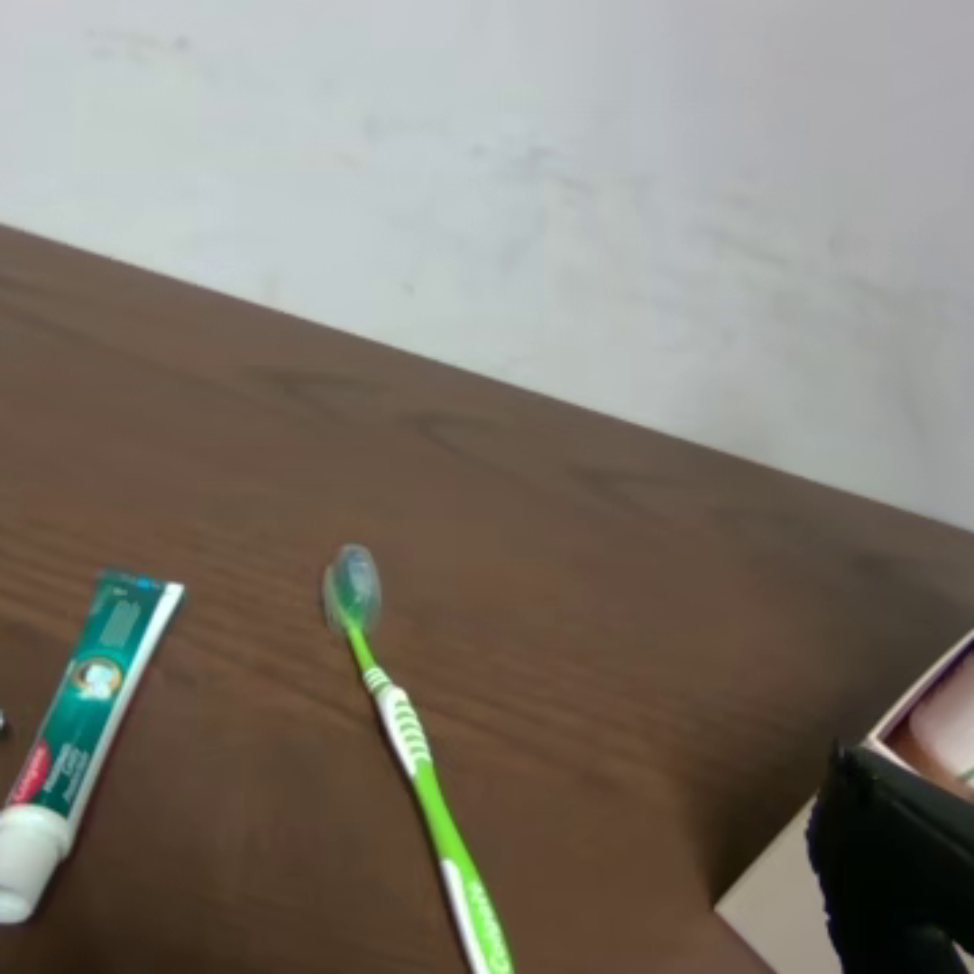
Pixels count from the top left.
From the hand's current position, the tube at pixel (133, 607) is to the left.
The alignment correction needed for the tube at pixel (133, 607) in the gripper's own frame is 4 inches to the left and 4 inches down.
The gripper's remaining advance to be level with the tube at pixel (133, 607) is 8 inches.
